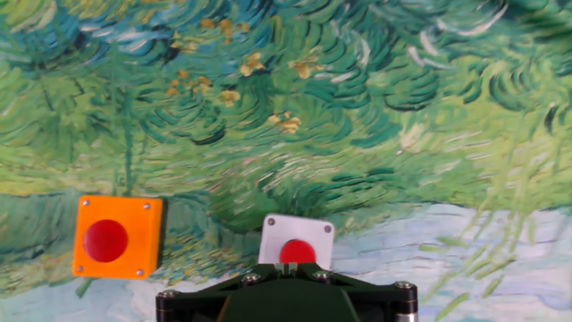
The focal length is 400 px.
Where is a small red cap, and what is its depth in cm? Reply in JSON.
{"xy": [298, 253], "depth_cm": 37.8}
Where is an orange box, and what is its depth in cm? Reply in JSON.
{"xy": [118, 228], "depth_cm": 38.1}
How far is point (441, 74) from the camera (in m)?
0.496
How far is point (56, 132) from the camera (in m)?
0.464
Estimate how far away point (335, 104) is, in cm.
48.6
